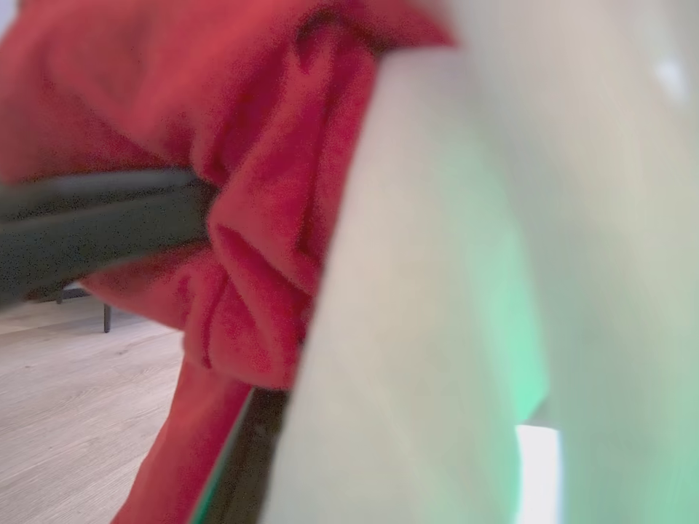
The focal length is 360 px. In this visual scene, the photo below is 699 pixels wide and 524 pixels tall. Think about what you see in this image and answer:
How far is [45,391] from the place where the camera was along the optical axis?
2.890ft

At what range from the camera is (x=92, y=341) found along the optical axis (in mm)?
1155

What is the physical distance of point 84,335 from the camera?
3.876 ft

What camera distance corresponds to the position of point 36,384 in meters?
0.891

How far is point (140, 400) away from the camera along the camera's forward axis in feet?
3.128

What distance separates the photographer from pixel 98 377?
99.6 centimetres

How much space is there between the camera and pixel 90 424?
81.9 centimetres

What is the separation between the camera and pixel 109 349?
114.0 cm

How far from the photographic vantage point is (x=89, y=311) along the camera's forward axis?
133.0cm
